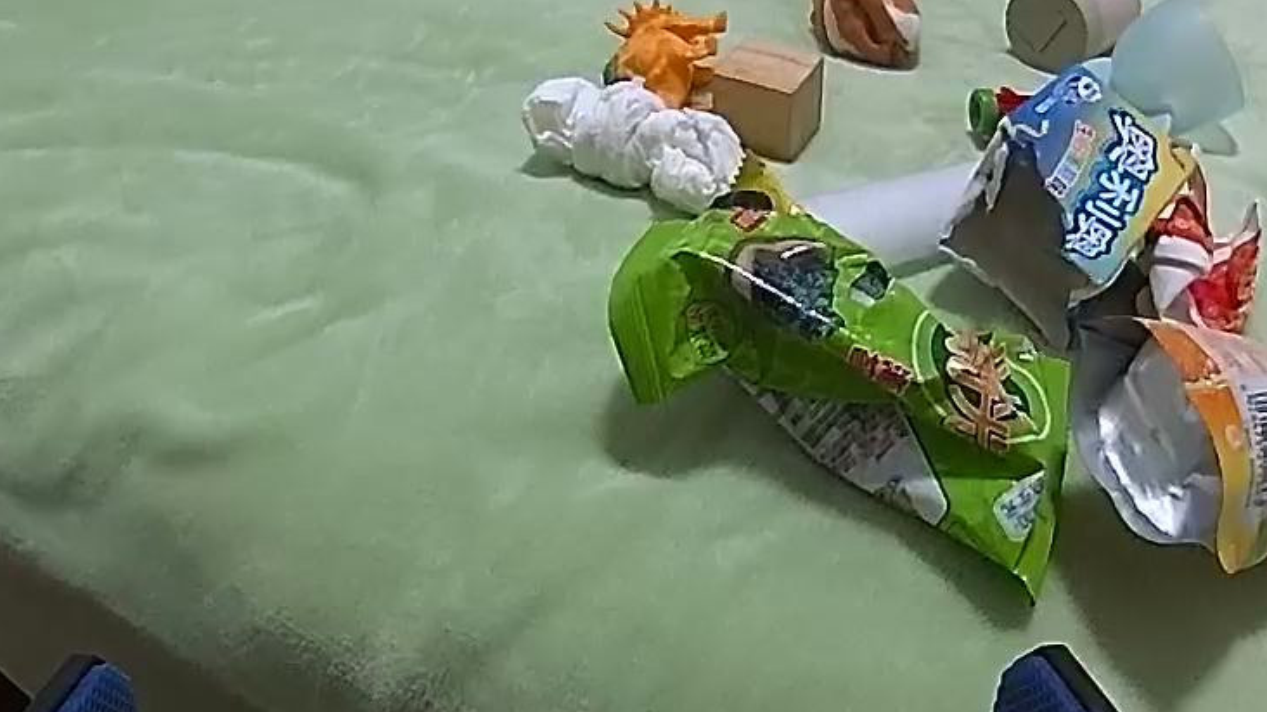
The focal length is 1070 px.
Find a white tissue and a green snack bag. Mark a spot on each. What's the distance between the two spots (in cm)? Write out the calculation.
White tissue: pixel (615, 135), depth ≈ 37.6 cm
Green snack bag: pixel (952, 425), depth ≈ 23.8 cm
Difference in the image plane ≈ 12.2 cm
Depth difference = 37.6 - 23.8 = 13.8 cm
Straight-line distance = √(difference in the image plane² + depth difference²) = √(12.2² + 13.8²) = 18.4 cm
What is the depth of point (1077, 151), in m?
0.291
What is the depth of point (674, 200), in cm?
36.9
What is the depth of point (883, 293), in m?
0.259
